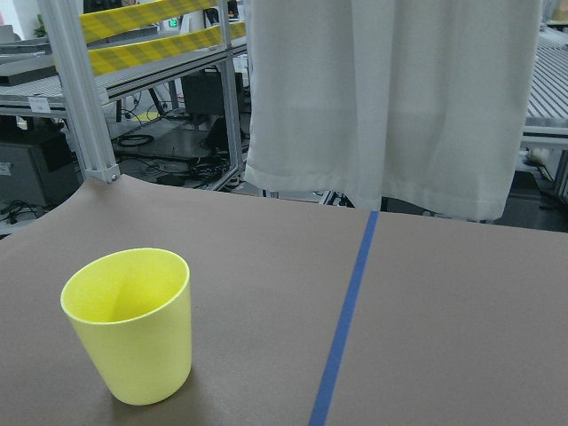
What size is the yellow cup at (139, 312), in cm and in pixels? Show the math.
Physical size: about 10.4 cm
Endpoints: (107, 255), (180, 385)
Size in the image = sqrt((180 - 107)^2 + (385 - 255)^2) = 149 px
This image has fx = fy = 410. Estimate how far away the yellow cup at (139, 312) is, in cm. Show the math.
Distance = focal length * physical size / size in the image = 410 * 10.4 / 149 = 28.6 cm
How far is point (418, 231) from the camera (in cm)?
47.1
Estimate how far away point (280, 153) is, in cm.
114.6
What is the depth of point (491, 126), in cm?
93.1
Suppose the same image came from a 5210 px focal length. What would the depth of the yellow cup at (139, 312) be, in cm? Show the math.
Distance = focal length * physical size / size in the image = 5210 * 10.4 / 149 = 363.7 cm
